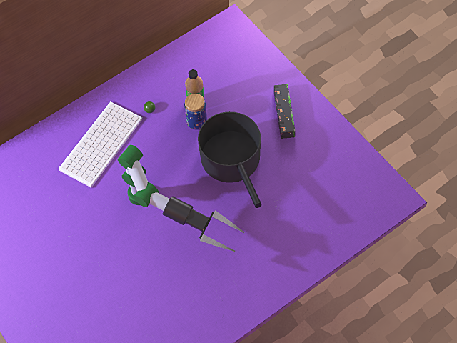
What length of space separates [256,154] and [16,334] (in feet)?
2.99

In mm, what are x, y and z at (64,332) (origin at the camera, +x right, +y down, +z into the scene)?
(-486, 478, 2757)

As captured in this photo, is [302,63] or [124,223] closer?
[124,223]

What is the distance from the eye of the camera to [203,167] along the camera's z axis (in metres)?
3.00

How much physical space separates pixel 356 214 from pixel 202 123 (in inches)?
23.10

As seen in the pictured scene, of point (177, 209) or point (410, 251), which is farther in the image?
point (410, 251)

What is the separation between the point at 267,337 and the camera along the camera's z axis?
346.1cm

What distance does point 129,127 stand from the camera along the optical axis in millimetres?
3081

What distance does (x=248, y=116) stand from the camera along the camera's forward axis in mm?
3109

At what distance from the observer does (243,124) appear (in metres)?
3.02

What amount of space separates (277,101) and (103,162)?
0.61 metres

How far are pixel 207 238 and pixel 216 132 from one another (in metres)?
0.46

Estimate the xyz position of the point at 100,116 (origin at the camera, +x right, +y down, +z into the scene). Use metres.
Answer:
(-0.429, -0.183, 3.109)

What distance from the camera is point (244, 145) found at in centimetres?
304.9

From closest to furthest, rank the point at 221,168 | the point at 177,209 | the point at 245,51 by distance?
the point at 177,209 < the point at 221,168 < the point at 245,51

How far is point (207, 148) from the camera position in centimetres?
304.7

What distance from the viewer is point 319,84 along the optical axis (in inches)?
157.79
